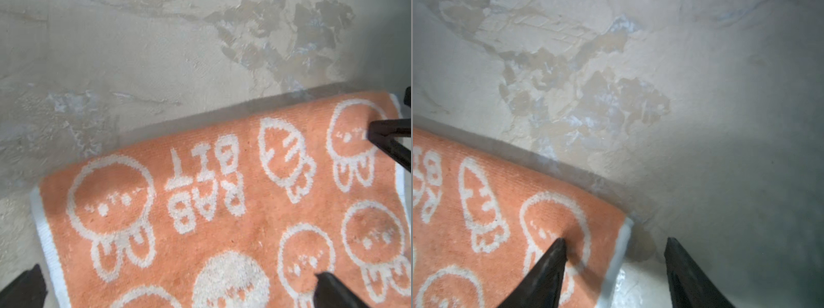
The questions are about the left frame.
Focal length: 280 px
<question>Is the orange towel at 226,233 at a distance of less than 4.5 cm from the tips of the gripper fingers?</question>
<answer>No.</answer>
